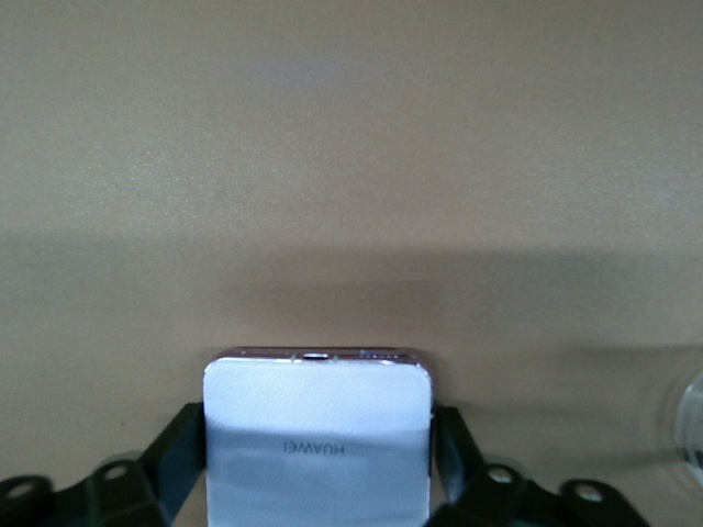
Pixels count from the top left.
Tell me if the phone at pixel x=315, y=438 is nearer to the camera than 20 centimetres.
yes
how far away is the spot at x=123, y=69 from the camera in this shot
14.5 centimetres
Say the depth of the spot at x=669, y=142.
14.5 centimetres
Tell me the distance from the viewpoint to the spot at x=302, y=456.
14.0 centimetres
